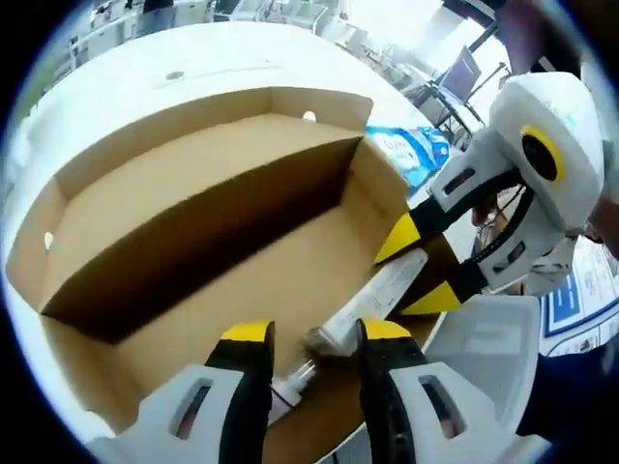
the blue-and-white soft packet at (416, 149) camera range - 329 millimeters
farther object (pixel (265, 134) | the open brown cardboard shoe box at (193, 242)) - pixel (265, 134)
the blue-and-white soft packet at (416, 149) ↔ pixel (297, 372) distance - 386 millimeters
